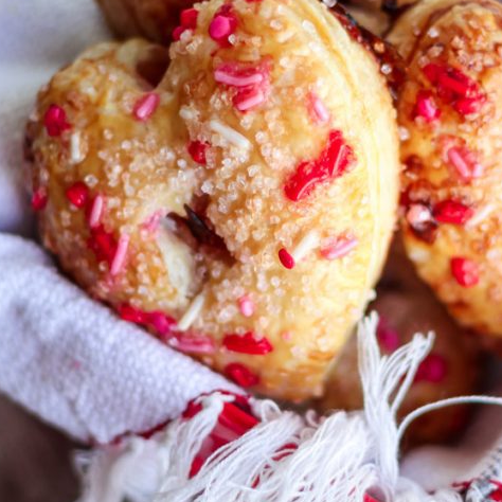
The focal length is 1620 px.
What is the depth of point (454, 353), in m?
0.32
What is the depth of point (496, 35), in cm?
28.7
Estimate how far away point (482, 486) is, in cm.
28.7
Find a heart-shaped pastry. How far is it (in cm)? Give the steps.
Position in the image: (226, 183)
Edge pixels: (183, 15), (312, 394)
Size in the image = sqrt((312 - 183)^2 + (394 - 15)^2) = 400 px
True size ≈ 7.0 cm
Depth = focal length * true size / size in the image = 1620 * 7.0 / 400 = 28.4 cm
